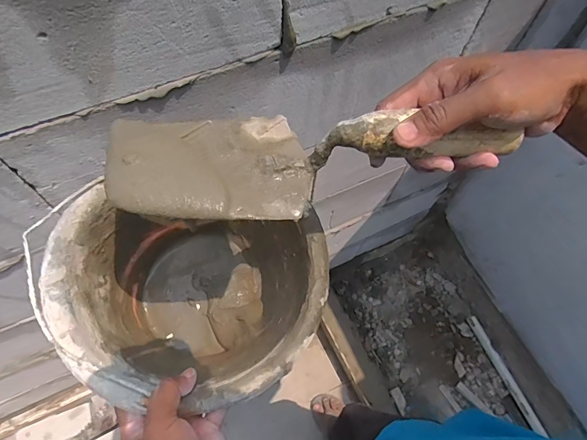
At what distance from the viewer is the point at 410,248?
1.416 m

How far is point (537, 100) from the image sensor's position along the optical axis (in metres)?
0.228

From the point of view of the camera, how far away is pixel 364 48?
47.1 cm

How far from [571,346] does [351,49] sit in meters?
1.042

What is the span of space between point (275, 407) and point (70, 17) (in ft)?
3.857

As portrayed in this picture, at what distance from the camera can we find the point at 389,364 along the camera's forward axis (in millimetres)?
1314

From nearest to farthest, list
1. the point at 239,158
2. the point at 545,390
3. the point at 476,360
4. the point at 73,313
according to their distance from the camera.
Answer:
1. the point at 239,158
2. the point at 73,313
3. the point at 545,390
4. the point at 476,360

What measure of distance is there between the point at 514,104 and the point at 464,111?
0.086 ft

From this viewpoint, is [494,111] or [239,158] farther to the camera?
[239,158]

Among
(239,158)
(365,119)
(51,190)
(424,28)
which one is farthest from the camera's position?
(424,28)

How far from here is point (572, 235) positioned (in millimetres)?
879

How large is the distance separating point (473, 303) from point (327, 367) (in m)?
0.535

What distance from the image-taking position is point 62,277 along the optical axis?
348 millimetres

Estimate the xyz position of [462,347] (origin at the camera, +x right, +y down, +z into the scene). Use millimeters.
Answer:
(566, 430, 1311)

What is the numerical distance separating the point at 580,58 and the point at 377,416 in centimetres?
70.9

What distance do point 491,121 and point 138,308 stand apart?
16.79 inches

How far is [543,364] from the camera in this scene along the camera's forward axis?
1.153 metres

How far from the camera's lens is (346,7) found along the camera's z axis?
0.410 meters

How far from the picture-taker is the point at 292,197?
0.278 m

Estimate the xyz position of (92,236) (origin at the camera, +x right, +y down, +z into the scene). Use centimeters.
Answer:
(-20.0, 1.7, 38.7)

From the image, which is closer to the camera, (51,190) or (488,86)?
(488,86)

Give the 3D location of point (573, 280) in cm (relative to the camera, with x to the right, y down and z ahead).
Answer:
(69.3, 15.1, 96.6)

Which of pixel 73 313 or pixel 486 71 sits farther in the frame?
pixel 73 313
